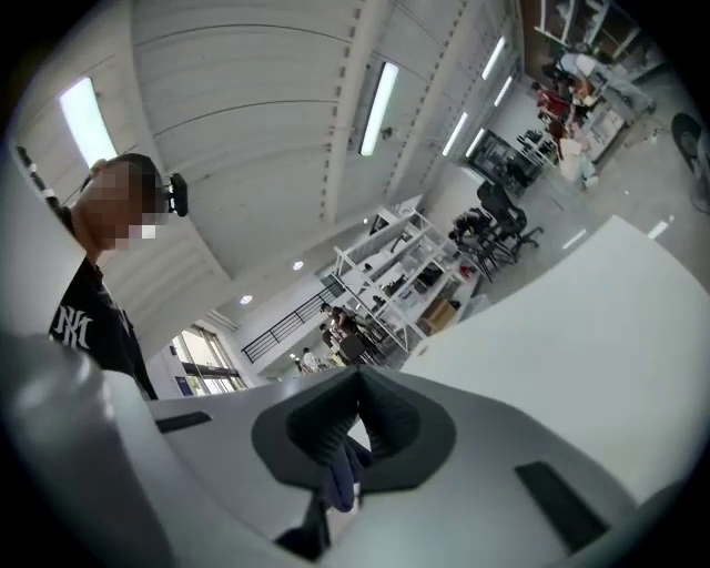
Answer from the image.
The depth of point (428, 164) is 4.6 m.
Relative to the camera, point (337, 223) sits at a depth of 3.4 m.
The distance between the camera and point (452, 260) comes out to 3.1 m.
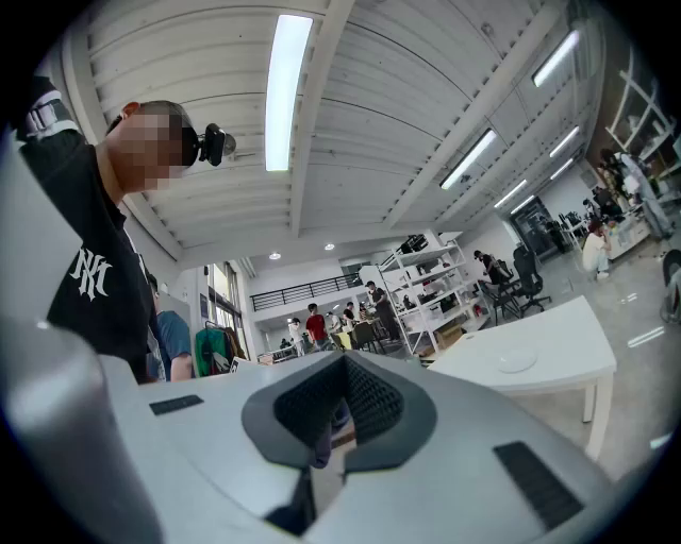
The depth of point (360, 329) is 3.3 m.
Relative to the camera, point (402, 185) sits at a depth of 2.6 m.
The distance between the camera and point (414, 207) comes out to 3.5 m.
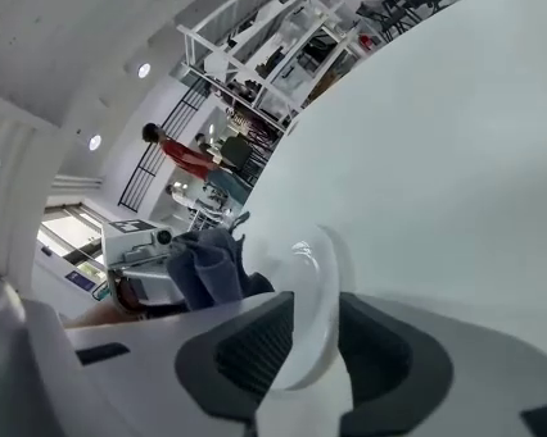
The depth of point (468, 158) is 0.1 m.
Relative to the camera, point (361, 204) sits at a depth of 0.2 m.
The distance between the camera and point (295, 144) comes out to 0.5 m.
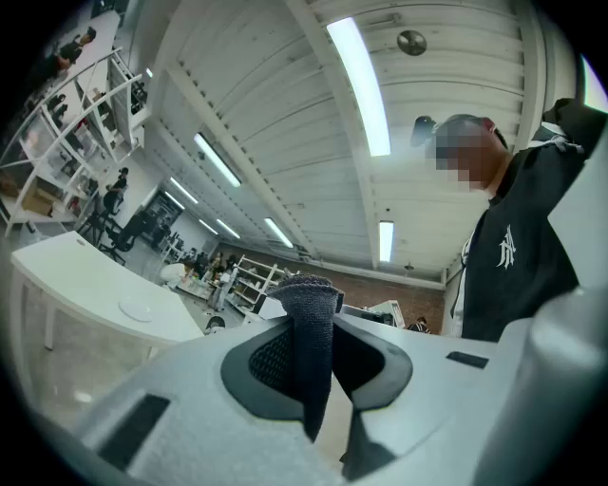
The depth of point (236, 122) is 1.9 m.
Relative to the camera, point (331, 134) sits at a depth of 1.6 m.
The distance between the camera and point (421, 256) comes out to 2.9 m.
